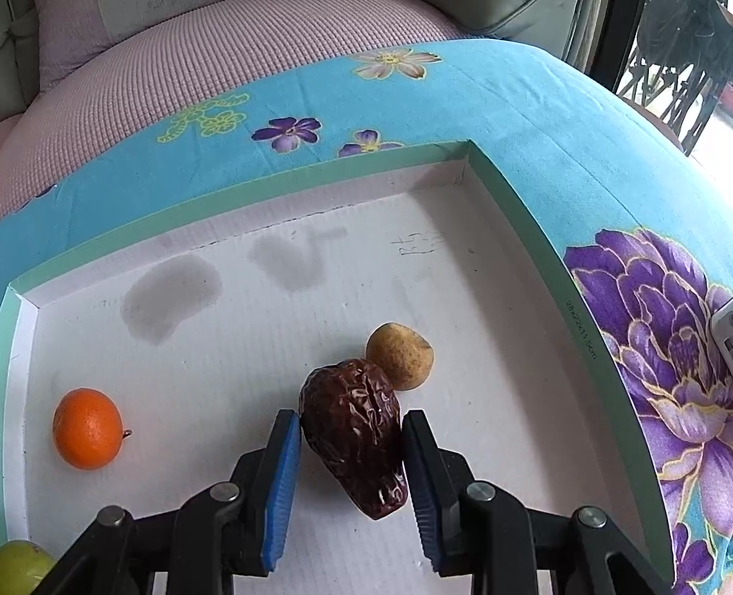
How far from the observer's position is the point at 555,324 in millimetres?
154

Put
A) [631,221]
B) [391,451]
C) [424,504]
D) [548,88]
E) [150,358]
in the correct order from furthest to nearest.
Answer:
[548,88]
[631,221]
[150,358]
[391,451]
[424,504]

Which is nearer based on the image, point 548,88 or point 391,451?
point 391,451

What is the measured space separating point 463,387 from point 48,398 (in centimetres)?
21.6

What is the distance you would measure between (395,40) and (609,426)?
42.9 centimetres

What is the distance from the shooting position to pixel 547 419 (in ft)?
0.460

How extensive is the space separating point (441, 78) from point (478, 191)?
0.498 ft

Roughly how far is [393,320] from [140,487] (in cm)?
13.6

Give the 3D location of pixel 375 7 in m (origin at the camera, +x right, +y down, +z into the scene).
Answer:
(0.017, -0.370, 0.380)

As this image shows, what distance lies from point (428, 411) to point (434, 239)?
87 mm

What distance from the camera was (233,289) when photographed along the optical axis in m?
0.179

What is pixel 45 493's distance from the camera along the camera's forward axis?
12.2 centimetres

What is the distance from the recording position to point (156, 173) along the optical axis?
234mm

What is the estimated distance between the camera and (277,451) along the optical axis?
0.297ft

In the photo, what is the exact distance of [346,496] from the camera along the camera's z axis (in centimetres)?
12.9

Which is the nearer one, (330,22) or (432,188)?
(432,188)

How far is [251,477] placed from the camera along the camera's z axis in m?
0.082

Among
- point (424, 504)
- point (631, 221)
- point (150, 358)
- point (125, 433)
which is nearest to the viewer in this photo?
point (424, 504)

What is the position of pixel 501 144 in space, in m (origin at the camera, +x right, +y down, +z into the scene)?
(0.090, -0.103, 0.227)

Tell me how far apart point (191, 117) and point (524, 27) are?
0.423 metres

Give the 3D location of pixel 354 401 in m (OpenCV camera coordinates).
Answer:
(-0.004, 0.032, 0.115)

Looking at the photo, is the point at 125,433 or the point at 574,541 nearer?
the point at 574,541

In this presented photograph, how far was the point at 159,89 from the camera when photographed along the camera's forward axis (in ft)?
1.040
